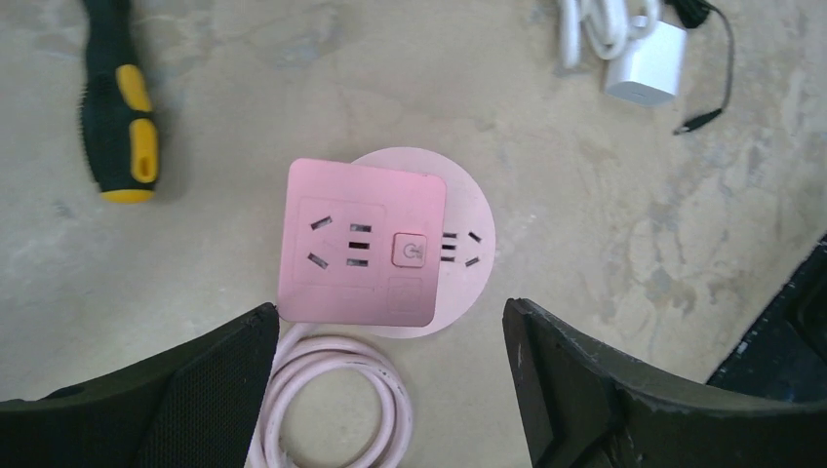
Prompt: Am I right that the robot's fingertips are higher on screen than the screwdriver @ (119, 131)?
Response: no

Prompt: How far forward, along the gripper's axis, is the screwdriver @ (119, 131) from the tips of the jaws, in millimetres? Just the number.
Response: 76

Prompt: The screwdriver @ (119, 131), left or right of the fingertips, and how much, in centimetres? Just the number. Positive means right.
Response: -12.4

